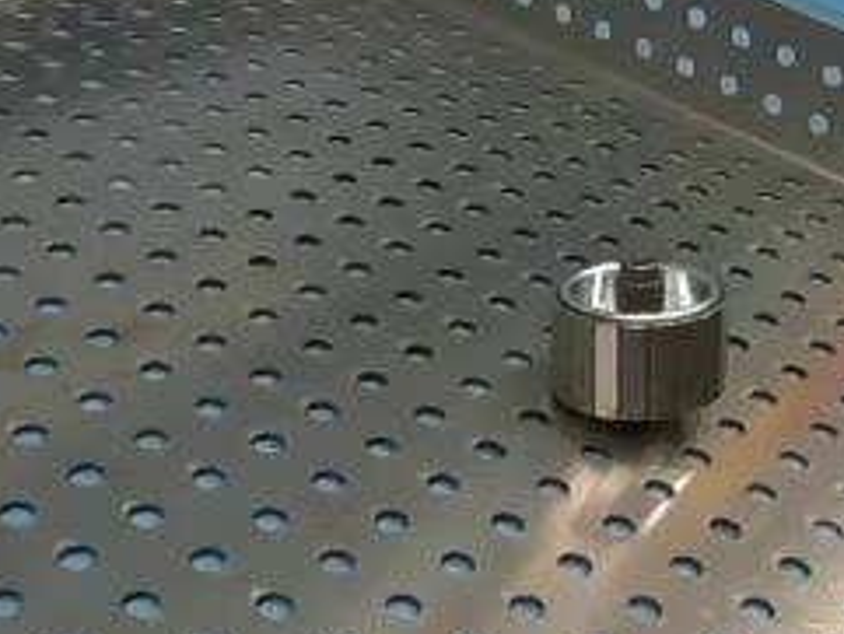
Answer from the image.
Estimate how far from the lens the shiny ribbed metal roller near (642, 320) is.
roughly 25.9cm
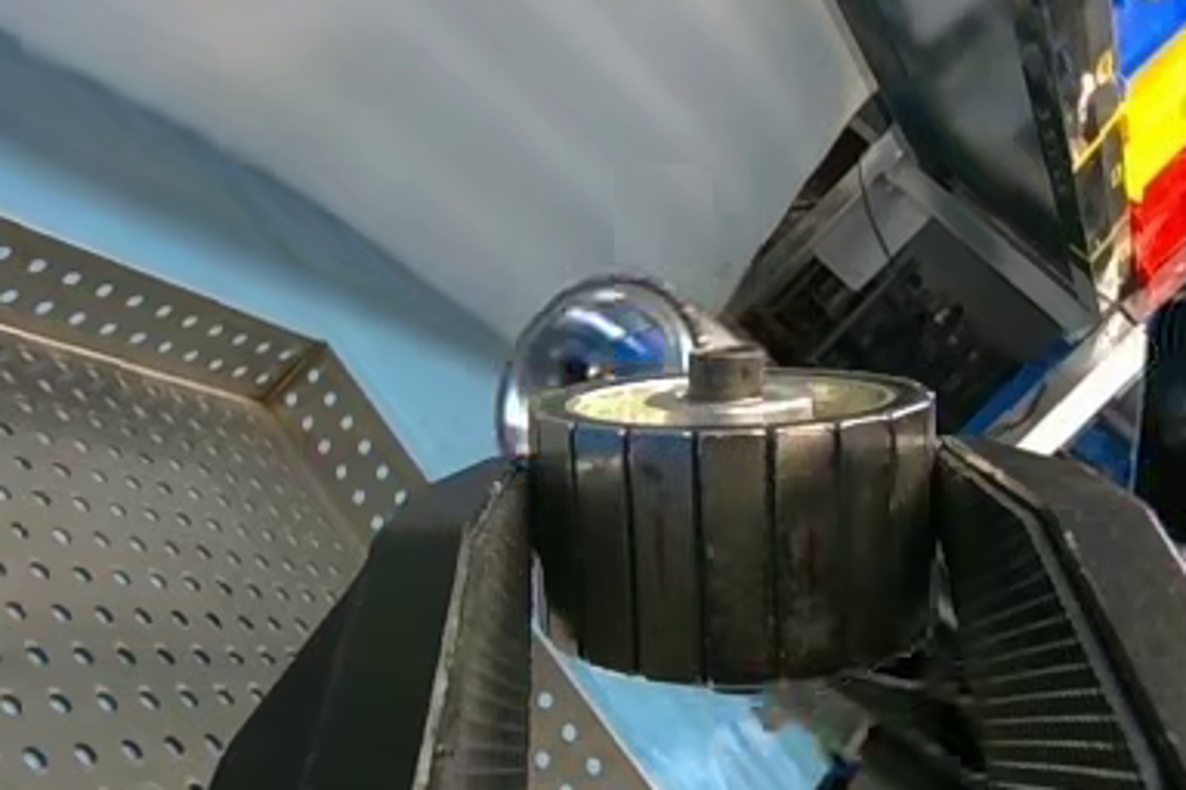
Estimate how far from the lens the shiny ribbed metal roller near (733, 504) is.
roughly 9.2cm
